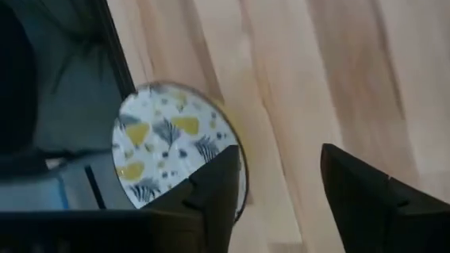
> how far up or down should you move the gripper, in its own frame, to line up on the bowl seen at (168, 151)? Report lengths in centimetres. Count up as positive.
-4.6
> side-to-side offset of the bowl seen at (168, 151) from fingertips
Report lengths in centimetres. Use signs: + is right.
-8.2
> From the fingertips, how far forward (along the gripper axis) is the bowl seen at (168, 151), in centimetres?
8.2
